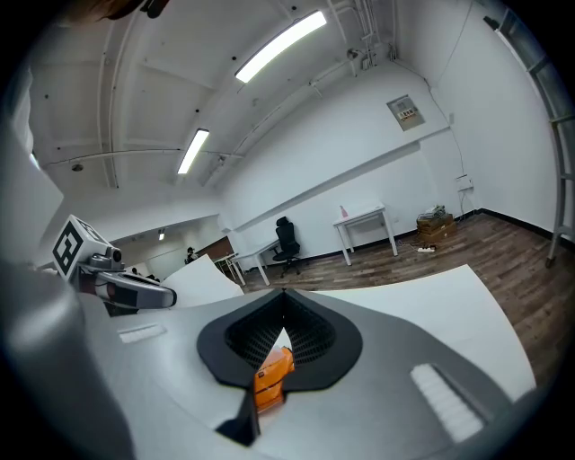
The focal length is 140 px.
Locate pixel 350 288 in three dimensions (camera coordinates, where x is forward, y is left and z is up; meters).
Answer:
(1.389, -0.721, -0.737)

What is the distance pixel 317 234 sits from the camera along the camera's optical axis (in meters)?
2.575

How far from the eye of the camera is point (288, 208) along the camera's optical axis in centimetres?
274.0

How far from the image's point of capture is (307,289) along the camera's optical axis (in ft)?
5.789

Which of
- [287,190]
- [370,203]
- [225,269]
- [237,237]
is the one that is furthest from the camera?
[225,269]

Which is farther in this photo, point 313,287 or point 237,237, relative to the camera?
point 237,237

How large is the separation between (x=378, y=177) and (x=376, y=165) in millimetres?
181

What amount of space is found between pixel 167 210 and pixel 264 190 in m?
2.341

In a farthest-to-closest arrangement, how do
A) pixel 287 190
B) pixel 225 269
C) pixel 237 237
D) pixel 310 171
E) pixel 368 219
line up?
1. pixel 225 269
2. pixel 237 237
3. pixel 287 190
4. pixel 310 171
5. pixel 368 219

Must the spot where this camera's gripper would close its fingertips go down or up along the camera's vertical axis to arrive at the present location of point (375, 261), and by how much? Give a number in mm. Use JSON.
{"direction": "down", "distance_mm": 451}

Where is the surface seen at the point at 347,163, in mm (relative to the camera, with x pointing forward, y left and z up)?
(1908, -923, 969)

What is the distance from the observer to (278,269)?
3.027 m

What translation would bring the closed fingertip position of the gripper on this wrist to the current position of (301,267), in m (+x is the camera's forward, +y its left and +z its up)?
(2.510, -0.270, -0.794)

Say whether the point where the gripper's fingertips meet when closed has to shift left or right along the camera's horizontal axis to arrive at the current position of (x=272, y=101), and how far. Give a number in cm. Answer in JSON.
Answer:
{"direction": "left", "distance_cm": 26.0}

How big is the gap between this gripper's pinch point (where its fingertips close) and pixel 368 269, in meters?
1.850

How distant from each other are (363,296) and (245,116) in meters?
2.865

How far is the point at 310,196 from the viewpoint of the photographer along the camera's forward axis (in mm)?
2446

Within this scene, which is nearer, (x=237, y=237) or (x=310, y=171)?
(x=310, y=171)

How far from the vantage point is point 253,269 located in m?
3.756

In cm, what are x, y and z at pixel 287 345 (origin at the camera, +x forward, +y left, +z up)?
(29.0, 0.1, -32.3)

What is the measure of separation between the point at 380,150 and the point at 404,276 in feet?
5.606

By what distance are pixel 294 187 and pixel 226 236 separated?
2.685 m

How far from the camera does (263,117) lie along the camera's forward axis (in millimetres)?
2047

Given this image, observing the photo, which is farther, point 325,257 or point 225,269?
point 225,269

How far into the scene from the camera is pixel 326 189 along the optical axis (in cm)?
226.1

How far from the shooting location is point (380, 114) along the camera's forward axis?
1421mm

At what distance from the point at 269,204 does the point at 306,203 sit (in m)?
0.826
